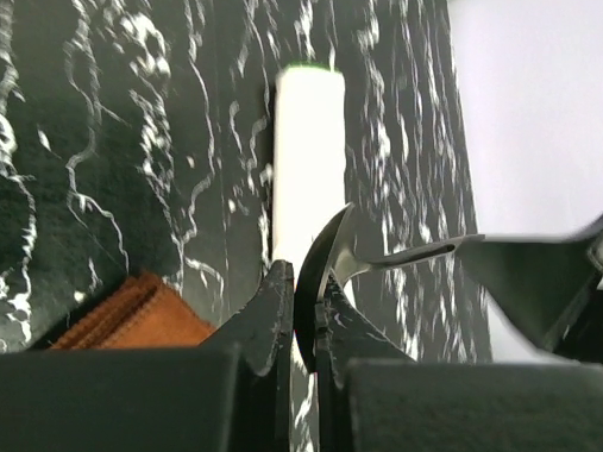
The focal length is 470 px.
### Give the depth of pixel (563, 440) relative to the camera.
31 mm or so.

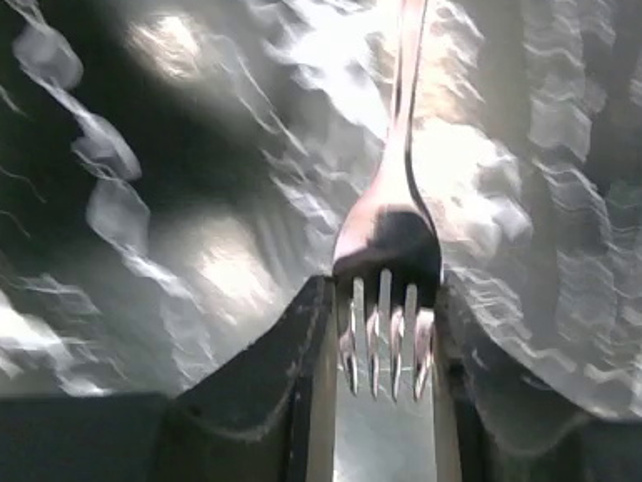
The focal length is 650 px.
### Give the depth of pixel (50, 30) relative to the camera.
141 mm or so.

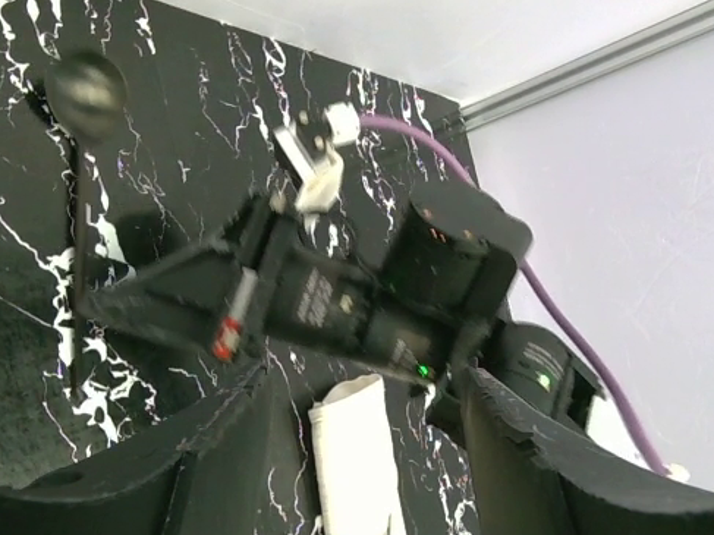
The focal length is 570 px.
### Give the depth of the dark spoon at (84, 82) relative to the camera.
367 mm or so.

